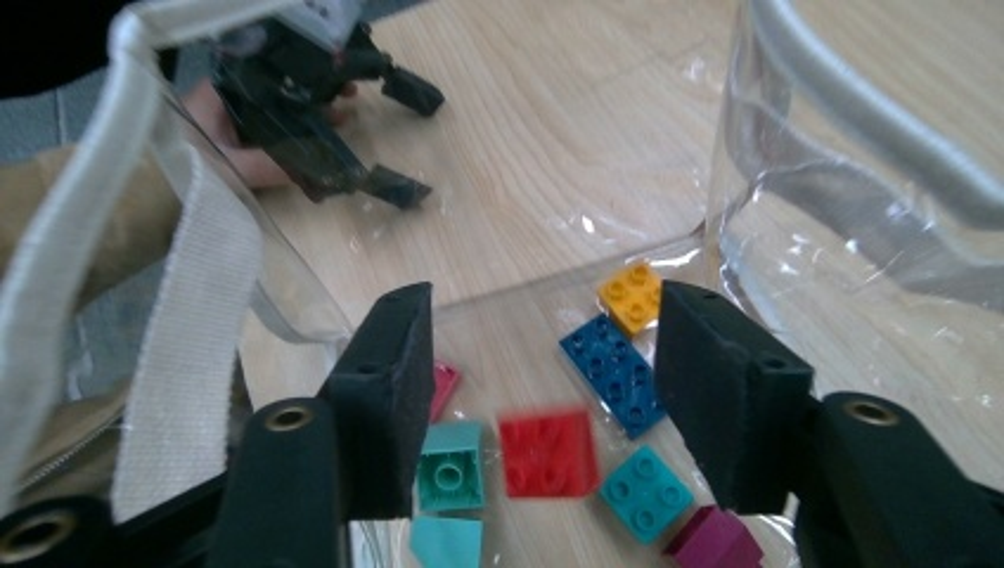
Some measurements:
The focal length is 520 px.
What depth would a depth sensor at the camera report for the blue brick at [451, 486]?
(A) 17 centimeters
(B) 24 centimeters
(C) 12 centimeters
(B) 24 centimeters
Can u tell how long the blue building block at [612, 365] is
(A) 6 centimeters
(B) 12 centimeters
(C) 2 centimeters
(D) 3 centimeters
(A) 6 centimeters
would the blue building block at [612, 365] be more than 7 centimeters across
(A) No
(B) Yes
(A) No
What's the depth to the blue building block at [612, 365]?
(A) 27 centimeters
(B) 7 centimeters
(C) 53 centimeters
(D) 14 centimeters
(A) 27 centimeters
